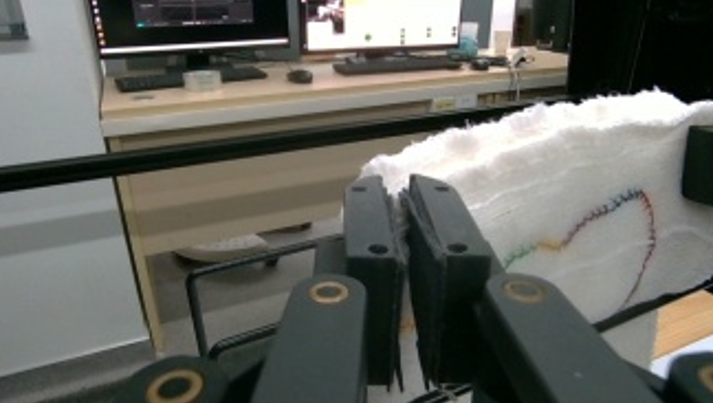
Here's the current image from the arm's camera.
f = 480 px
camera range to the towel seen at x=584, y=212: 134 mm.
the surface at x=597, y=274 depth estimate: 141 mm.
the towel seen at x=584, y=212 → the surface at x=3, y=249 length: 1337 mm.
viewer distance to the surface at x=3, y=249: 1113 mm.
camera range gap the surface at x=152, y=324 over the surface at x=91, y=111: 275 mm.
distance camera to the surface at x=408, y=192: 113 mm.
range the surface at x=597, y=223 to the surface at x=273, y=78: 1414 mm.
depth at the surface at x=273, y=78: 1458 mm.
